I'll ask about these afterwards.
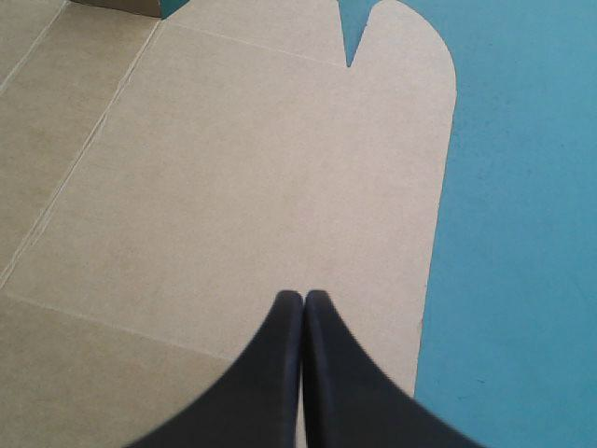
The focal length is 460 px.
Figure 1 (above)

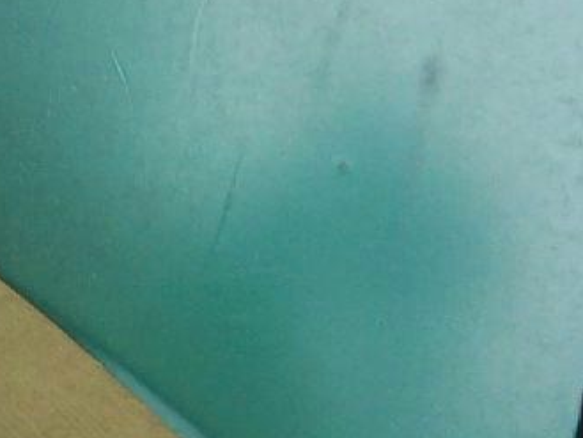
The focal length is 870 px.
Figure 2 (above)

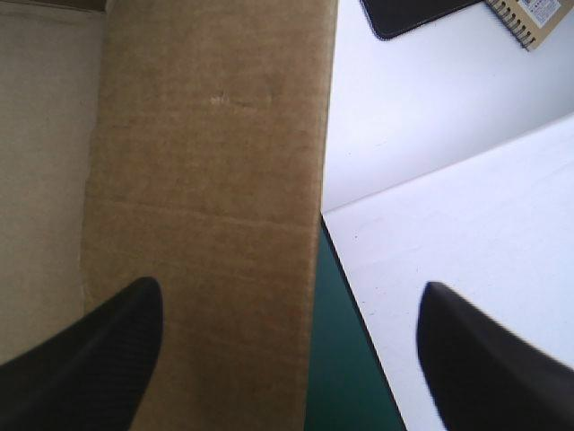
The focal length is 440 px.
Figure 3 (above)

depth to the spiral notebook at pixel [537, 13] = 0.399 m.
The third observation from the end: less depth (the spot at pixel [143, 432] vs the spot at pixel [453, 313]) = The spot at pixel [143, 432].
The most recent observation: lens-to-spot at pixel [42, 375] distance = 0.073 m.
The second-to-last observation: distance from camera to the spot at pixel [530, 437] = 0.267 m.
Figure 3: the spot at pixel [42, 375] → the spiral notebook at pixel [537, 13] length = 0.461 m.
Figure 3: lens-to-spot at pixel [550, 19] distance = 0.401 m.
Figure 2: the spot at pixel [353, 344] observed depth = 0.269 m.
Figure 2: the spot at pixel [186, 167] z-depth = 0.267 m.
